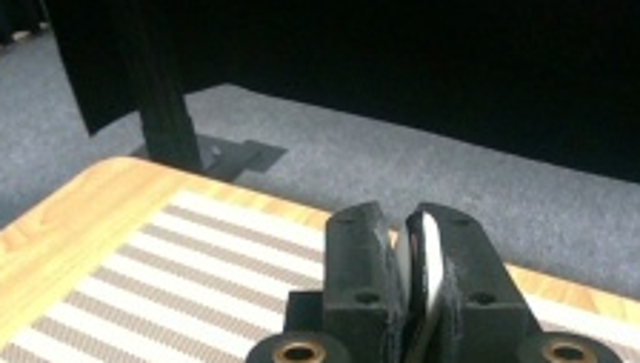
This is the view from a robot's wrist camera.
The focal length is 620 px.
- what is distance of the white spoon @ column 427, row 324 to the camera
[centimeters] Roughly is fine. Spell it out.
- Nine centimetres.
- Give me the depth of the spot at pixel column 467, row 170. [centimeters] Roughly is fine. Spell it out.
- One hundred forty-six centimetres.
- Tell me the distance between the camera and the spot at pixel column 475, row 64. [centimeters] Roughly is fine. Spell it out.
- One hundred eighteen centimetres.
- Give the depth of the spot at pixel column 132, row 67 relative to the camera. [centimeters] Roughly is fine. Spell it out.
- One hundred thirty-three centimetres.
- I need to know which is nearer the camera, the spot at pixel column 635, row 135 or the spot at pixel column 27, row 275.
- The spot at pixel column 27, row 275.
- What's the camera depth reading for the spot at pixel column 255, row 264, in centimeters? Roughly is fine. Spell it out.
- Thirty-seven centimetres.
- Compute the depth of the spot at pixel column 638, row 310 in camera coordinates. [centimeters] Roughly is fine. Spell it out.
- Thirty-two centimetres.
